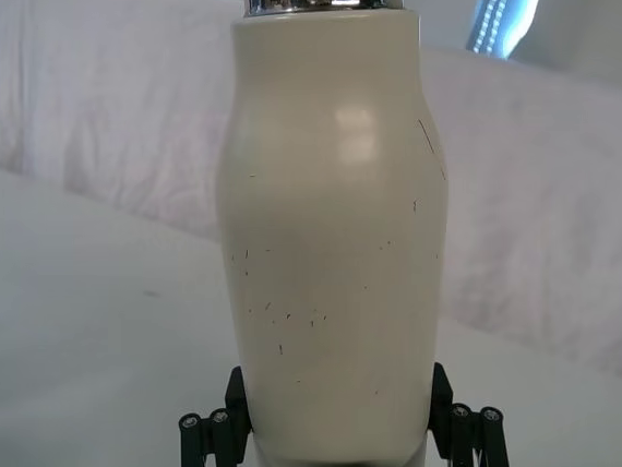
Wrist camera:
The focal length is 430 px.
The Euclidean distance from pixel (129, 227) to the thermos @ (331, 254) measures 0.56 m.
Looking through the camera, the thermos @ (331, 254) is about 0.10 m away.
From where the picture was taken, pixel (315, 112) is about 0.10 m away.
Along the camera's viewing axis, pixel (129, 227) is 0.60 m out.
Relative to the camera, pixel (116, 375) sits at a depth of 0.33 m.
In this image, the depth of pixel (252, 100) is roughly 0.10 m.
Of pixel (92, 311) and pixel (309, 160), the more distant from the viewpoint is pixel (92, 311).
